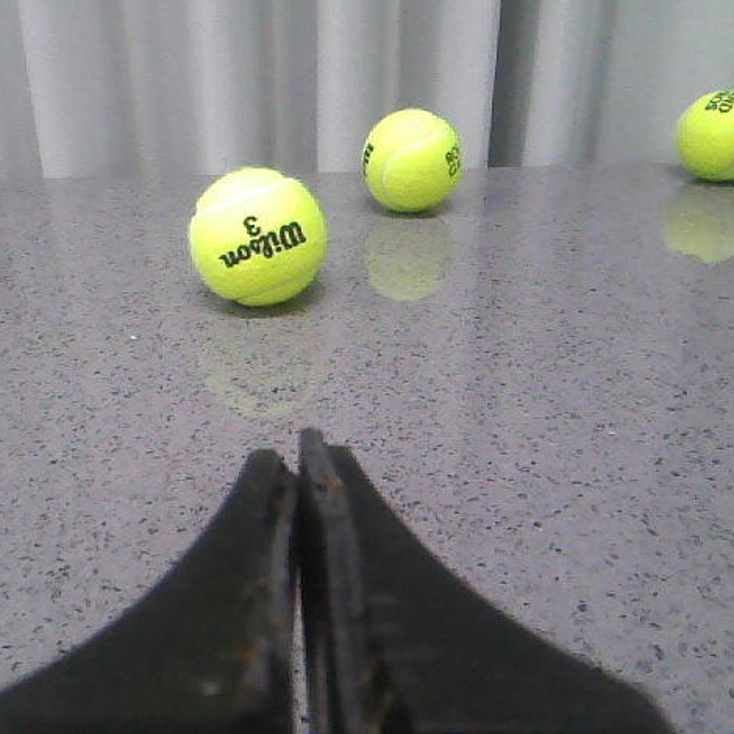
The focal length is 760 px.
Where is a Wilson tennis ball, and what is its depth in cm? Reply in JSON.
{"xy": [728, 128], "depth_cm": 54.4}
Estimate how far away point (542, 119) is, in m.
0.647
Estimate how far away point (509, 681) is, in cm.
6.2
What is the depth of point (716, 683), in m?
0.181
